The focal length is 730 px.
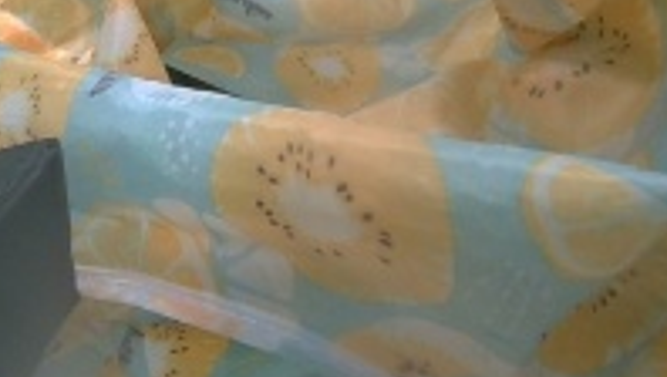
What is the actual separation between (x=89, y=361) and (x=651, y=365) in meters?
0.120

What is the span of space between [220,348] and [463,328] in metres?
0.061

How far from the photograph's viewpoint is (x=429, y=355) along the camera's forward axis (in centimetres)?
11.1

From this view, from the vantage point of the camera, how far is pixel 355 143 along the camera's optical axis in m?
0.098

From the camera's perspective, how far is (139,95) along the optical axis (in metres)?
0.118

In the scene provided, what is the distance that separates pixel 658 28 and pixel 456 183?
0.037 m

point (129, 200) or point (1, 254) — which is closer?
point (1, 254)

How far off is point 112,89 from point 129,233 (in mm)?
25

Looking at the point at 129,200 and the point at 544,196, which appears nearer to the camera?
the point at 544,196

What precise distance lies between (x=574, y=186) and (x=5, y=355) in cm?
6.8

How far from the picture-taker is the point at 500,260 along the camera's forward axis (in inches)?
3.83

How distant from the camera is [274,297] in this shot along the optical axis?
118 mm

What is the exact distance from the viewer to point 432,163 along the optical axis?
9.5cm

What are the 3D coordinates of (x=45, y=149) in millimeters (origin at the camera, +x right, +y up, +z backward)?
(-36, 5, -90)

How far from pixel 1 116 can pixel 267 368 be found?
69 mm

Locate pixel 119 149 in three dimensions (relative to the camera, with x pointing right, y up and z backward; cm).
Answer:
(-3.5, 0.7, -11.9)

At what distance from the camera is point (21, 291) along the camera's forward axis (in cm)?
8.2

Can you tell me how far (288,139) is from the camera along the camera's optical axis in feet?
0.330

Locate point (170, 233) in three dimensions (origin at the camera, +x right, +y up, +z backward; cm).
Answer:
(-2.7, -0.7, -12.2)

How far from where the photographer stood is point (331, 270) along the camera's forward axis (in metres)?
0.109
